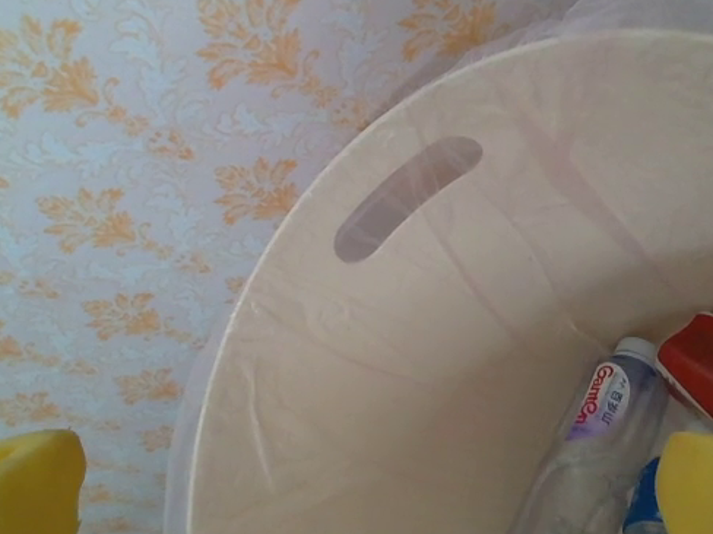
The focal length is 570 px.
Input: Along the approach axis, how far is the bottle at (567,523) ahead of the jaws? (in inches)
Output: 6.4 in
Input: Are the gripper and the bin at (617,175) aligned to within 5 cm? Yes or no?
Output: no
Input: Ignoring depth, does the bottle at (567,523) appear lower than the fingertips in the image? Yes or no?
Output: yes
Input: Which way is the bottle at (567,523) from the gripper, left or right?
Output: right
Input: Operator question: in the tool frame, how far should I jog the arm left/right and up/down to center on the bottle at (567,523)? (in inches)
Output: right 4.6 in and down 8.9 in
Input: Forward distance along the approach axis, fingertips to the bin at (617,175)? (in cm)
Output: 17.8 cm
